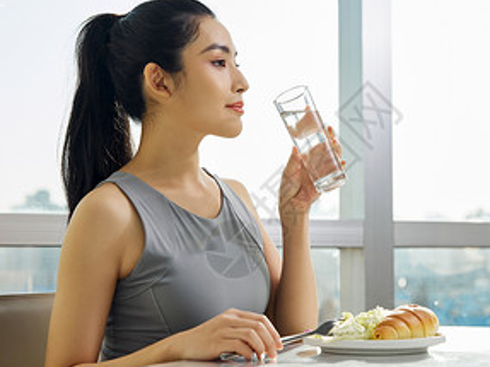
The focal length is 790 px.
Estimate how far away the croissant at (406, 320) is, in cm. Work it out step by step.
Edges: (374, 328), (439, 325)
Real size ≈ 8.9 cm
Size in the image = √((439 - 374)² + (328 - 325)²) = 65 px
Depth = focal length · real size / size in the image = 790 · 8.9 / 65 = 108.2 cm
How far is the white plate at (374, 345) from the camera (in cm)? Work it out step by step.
Edges: (302, 343), (445, 341)
Real size ≈ 18.8 cm
Size in the image = √((445 - 302)² + (343 - 341)²) = 143 px
Depth = focal length · real size / size in the image = 790 · 18.8 / 143 = 103.9 cm
